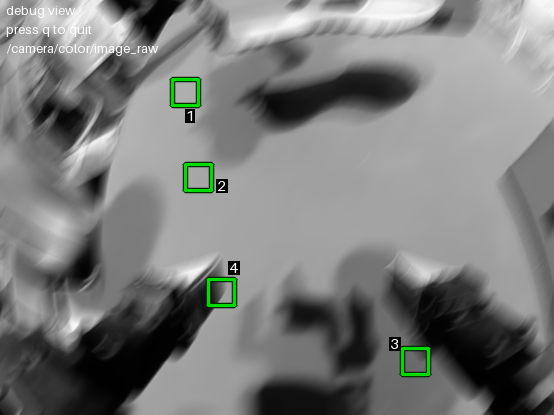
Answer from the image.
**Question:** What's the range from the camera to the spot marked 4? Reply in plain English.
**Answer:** The camera is 24.5 cm from the spot marked 4.

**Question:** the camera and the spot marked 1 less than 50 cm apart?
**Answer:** Yes

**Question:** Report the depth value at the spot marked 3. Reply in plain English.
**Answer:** Depth: 17.4 cm.

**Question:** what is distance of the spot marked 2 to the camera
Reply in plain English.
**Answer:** Approximately 30.7 cm.

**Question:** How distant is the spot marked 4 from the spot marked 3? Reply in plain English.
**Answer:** I get 21.7 cm.

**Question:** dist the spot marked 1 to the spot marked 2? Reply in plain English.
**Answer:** I get 20.8 cm.

